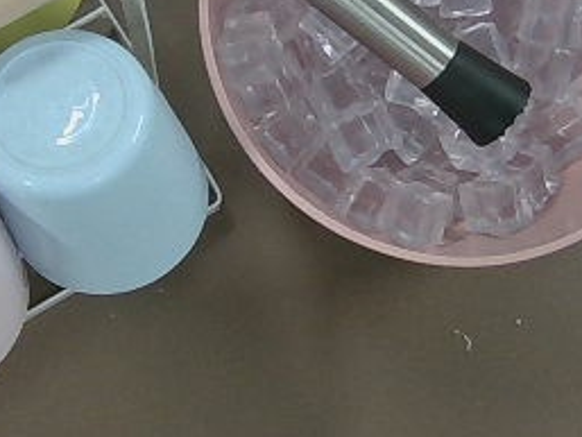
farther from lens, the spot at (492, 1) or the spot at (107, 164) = spot at (492, 1)
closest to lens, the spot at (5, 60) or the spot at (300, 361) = spot at (5, 60)
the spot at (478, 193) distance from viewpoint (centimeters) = 44.0
